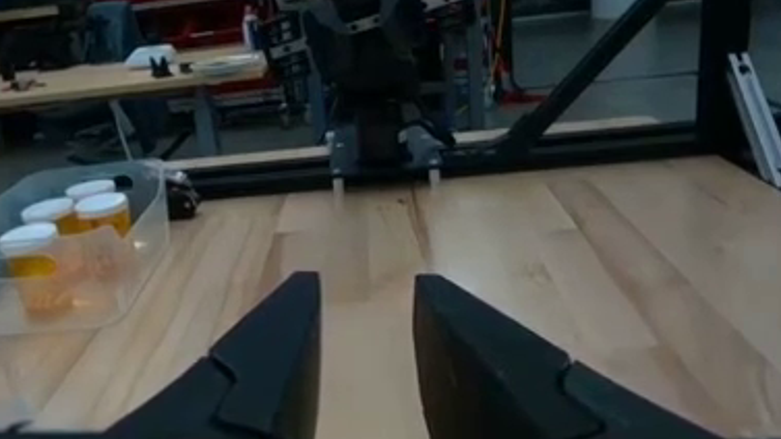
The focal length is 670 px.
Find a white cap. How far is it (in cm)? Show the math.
Position in the image: (34, 237)
Edges: (0, 247), (57, 230)
Apparent span = sqrt((57 - 0)^2 + (247 - 230)^2) = 59 px
Real span ≈ 4.3 cm
Depth = focal length * real span / apparent span = 670 * 4.3 / 59 = 48.8 cm
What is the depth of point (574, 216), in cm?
61.4
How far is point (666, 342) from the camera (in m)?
0.419
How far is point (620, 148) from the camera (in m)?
0.725
